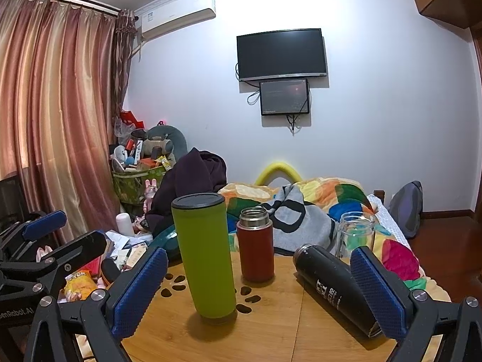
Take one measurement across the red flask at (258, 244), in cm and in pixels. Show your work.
Actual span: about 5.8 cm
Edge pixels: (239, 246), (273, 244)
Span in pixels = sqrt((273 - 239)^2 + (246 - 244)^2) = 34 px
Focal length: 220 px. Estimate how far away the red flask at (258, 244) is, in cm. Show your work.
Depth = focal length * actual span / span in pixels = 220 * 5.8 / 34 = 37.5 cm
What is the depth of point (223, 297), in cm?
25.7
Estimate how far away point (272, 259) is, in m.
0.367
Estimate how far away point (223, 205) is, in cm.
24.4
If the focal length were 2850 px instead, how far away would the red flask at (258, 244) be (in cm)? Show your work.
Depth = focal length * actual span / span in pixels = 2850 * 5.8 / 34 = 486.2 cm
